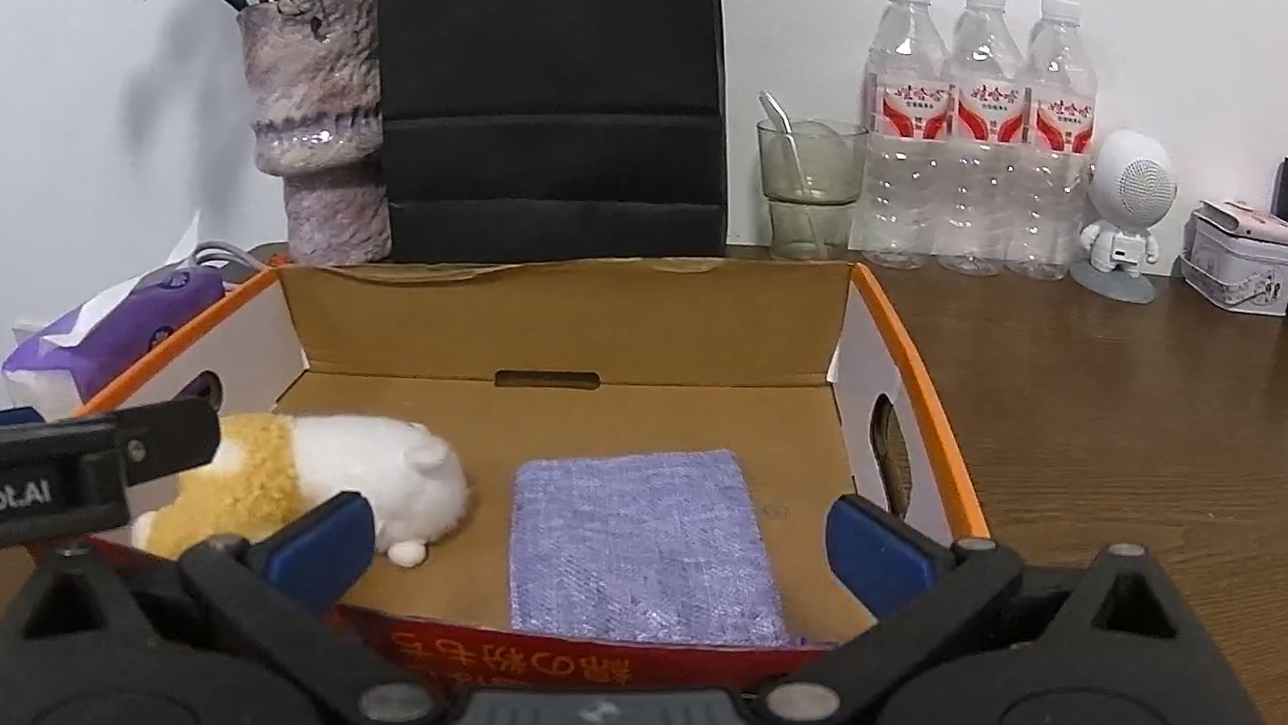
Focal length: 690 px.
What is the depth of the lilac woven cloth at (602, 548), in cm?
26.1
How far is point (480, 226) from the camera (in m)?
0.507
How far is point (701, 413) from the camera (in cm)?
34.4
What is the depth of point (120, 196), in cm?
74.4
